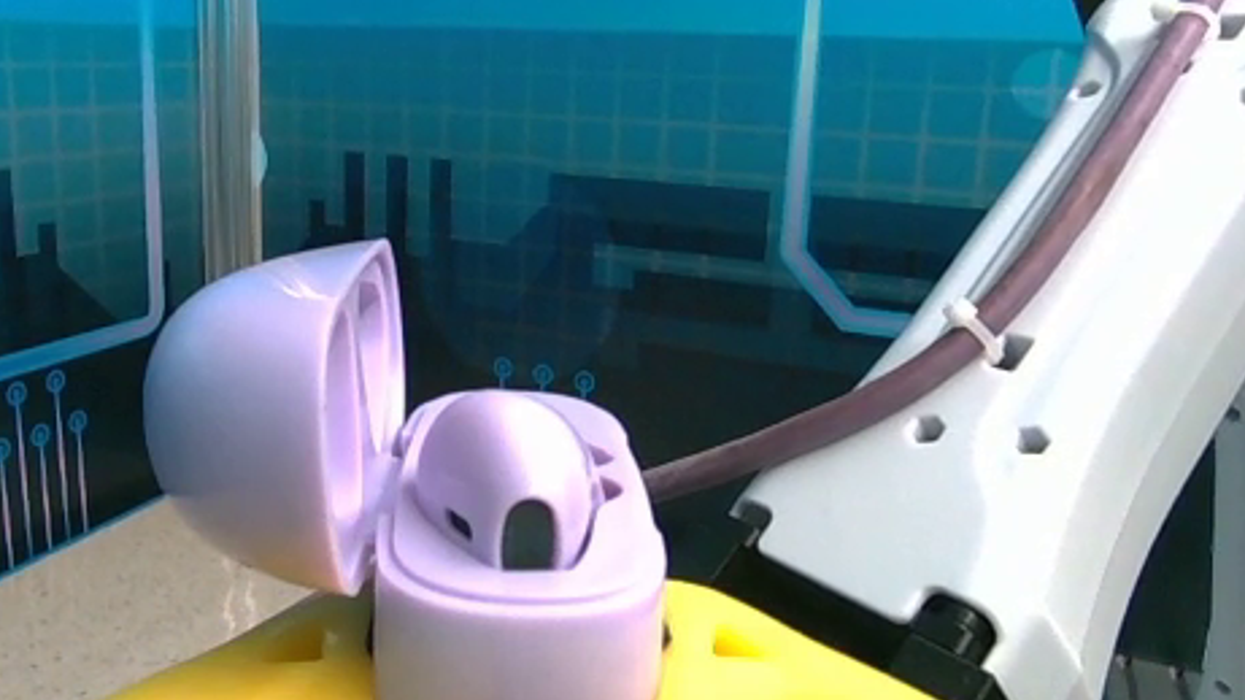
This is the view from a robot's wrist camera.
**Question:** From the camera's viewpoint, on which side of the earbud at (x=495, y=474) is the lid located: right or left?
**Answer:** Left.

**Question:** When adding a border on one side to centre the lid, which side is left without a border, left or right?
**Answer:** Right.

